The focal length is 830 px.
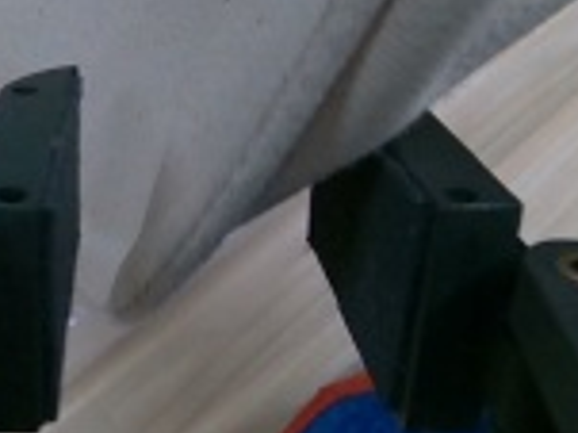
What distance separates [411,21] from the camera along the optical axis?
89 millimetres

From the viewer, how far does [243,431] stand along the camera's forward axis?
0.20 metres

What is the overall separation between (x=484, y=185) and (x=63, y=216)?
43mm

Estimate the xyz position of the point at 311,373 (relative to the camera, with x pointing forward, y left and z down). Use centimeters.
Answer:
(21.4, -0.5, 3.8)

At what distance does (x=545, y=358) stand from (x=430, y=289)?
0.045 ft

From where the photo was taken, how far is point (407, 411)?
0.09 meters

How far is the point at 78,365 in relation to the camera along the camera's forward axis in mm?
206

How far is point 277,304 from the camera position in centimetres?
22.3

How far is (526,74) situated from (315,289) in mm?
104

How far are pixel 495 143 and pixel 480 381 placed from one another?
174 mm

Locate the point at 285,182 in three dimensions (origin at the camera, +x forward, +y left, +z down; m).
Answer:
(0.096, 0.001, -0.004)

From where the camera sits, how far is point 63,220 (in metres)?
0.09

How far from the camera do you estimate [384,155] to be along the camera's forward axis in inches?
3.72

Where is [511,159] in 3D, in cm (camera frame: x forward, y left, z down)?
(25.5, -6.3, -1.7)

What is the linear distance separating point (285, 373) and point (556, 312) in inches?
5.62

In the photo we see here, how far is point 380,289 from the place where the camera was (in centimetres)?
9.5

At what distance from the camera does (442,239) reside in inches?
3.34
